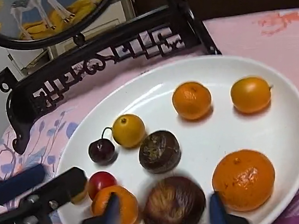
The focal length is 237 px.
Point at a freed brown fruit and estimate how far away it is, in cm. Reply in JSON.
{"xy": [174, 210], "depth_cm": 13.4}
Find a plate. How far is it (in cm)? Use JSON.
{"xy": [296, 117], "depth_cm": 18.0}
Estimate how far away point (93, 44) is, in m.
0.346
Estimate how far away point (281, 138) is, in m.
0.190
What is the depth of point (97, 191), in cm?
19.8
